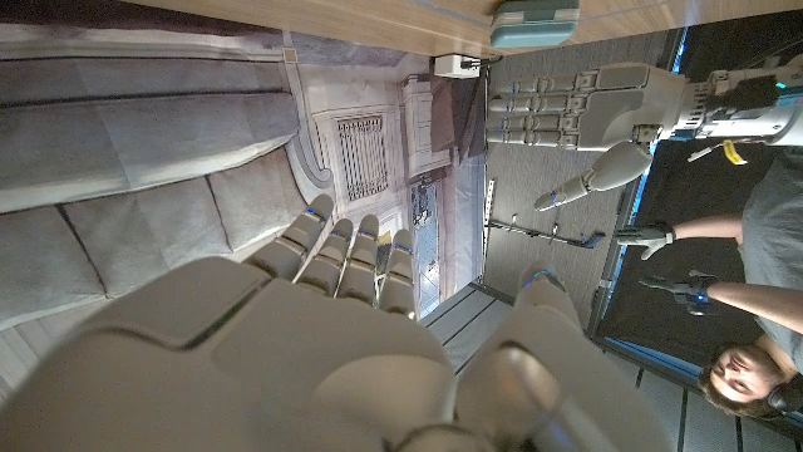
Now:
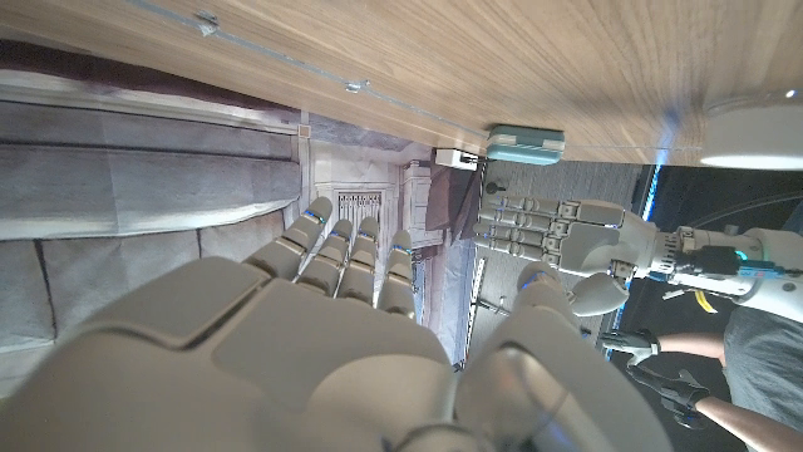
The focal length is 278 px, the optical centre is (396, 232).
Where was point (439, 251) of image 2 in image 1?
[448, 172]
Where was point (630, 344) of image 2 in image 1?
[645, 237]
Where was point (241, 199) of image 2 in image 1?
[240, 139]
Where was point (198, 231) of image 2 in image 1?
[207, 178]
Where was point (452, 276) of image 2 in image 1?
[463, 197]
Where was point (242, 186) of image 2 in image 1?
[239, 126]
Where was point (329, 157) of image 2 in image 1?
[321, 82]
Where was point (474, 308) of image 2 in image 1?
[487, 229]
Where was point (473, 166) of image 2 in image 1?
[476, 71]
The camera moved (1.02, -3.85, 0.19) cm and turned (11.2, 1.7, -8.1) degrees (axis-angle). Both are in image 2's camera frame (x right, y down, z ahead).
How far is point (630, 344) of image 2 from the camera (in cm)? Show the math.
In image 1: (645, 237)
Lens distortion: small, but non-square pixels can throw off triangulation
Estimated depth ≈ 120.4 cm
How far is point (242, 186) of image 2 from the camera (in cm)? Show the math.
In image 1: (239, 126)
Lens distortion: small, but non-square pixels can throw off triangulation
Estimated depth ≈ 54.0 cm
